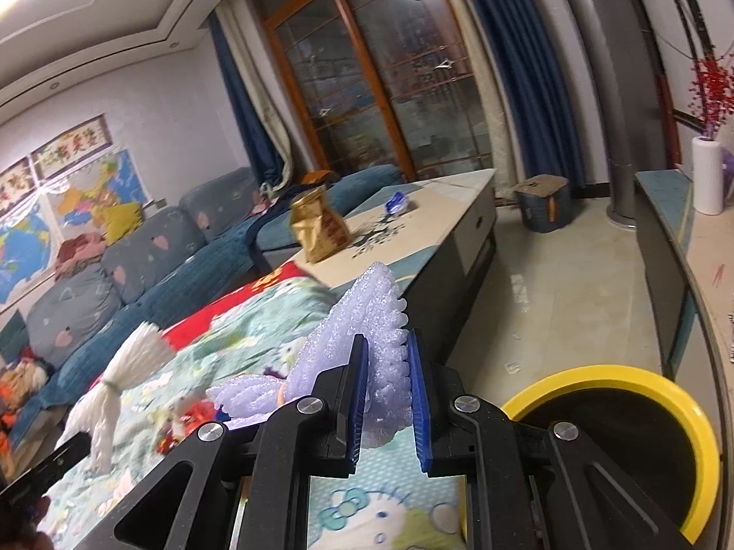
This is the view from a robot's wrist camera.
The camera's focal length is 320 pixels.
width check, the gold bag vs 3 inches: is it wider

yes

